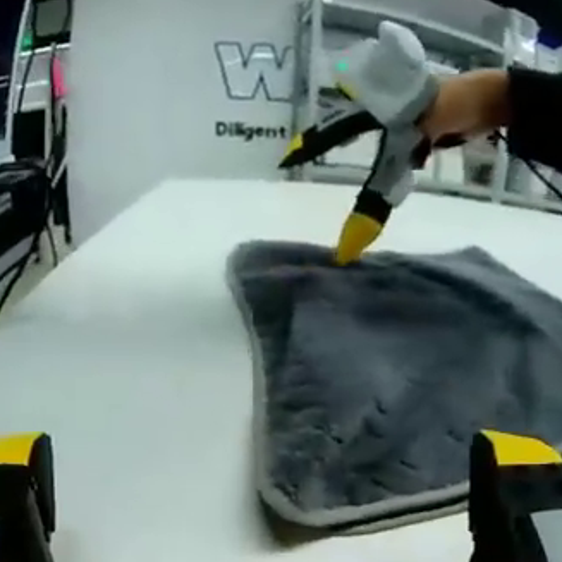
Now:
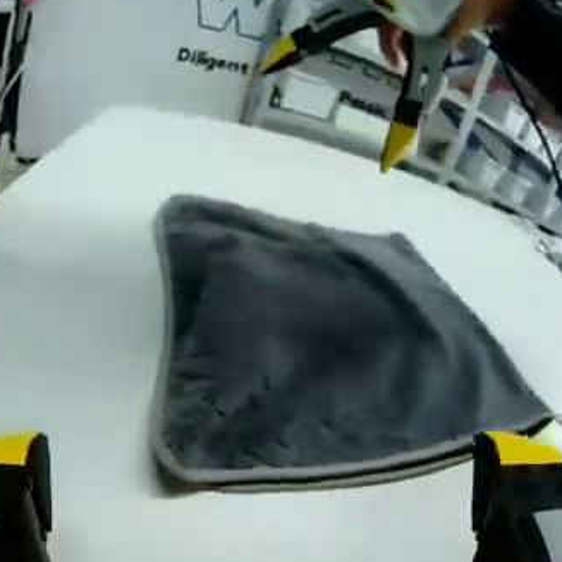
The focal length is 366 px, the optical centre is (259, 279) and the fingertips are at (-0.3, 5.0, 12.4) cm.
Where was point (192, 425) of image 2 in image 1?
[306, 457]
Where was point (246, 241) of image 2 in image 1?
[325, 276]
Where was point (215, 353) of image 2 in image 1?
[318, 381]
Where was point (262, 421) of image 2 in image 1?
[379, 448]
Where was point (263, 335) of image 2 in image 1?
[364, 358]
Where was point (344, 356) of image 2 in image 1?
[454, 366]
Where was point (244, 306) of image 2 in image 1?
[338, 334]
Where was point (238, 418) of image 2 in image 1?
[354, 447]
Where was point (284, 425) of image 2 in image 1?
[409, 444]
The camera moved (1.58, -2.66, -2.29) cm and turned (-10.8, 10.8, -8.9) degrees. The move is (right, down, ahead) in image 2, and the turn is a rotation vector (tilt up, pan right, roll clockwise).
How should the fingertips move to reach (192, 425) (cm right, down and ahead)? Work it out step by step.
In image 1: (306, 457)
Lens distortion: too large to triangulate
Depth by eye ≈ 17.8 cm
Right of the camera ≈ -3.5 cm
Down from the camera ≈ 7.6 cm
Offset = (right, down, depth) - fingertips = (-3.5, 7.6, 17.8) - (-0.3, 5.0, 12.4) = (-3.2, 2.6, 5.4) cm
Is that point where the fingertips would close? no
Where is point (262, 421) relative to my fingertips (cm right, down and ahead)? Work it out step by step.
In image 1: (379, 448)
Lens distortion: too large to triangulate
Depth by eye ≈ 19.8 cm
Right of the camera ≈ 0.1 cm
Down from the camera ≈ 8.1 cm
Offset = (right, down, depth) - fingertips = (0.1, 8.1, 19.8) - (-0.3, 5.0, 12.4) = (0.4, 3.1, 7.4) cm
Is that point where the fingertips would close? no
